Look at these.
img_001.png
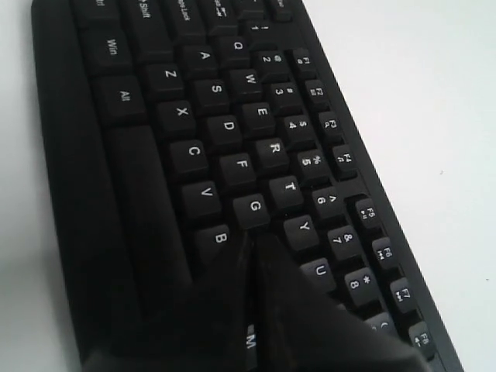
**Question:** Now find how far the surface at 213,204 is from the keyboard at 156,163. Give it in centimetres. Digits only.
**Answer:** 2.8

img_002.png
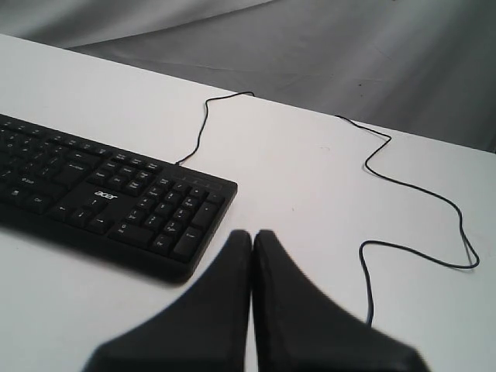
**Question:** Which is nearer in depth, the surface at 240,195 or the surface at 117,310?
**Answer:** surface at 117,310

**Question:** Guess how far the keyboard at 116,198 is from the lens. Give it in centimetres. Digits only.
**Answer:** 37.3

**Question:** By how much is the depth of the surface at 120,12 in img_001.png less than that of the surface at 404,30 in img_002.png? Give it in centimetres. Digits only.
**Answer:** 91.8

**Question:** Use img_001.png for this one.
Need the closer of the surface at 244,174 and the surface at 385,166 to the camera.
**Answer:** surface at 244,174

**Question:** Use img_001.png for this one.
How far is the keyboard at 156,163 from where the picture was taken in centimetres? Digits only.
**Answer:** 15.0

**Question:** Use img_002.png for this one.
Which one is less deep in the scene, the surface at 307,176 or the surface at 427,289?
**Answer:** surface at 427,289

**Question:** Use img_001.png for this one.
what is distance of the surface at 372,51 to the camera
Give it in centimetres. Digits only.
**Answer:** 26.8

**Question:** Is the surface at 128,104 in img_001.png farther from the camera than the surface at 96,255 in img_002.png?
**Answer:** No

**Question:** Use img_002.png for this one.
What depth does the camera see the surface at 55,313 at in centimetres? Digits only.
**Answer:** 28.5

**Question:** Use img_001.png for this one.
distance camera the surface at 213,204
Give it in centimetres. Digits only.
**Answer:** 15.2

